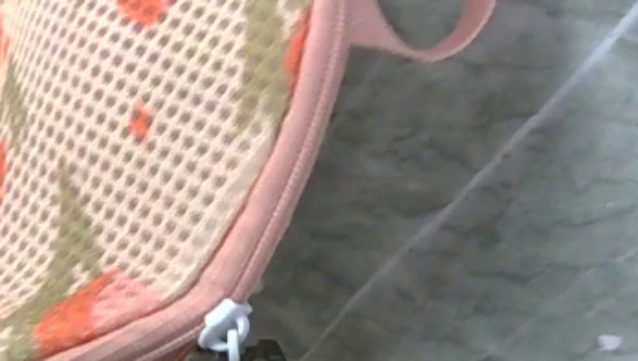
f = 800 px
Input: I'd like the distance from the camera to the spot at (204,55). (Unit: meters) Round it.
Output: 0.15 m.
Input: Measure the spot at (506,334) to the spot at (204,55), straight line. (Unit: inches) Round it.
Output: 4 in.
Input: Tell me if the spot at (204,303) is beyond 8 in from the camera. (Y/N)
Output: N.
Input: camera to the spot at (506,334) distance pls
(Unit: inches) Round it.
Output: 7 in.
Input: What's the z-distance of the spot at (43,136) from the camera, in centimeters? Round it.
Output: 16 cm.
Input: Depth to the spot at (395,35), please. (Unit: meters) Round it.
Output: 0.21 m.
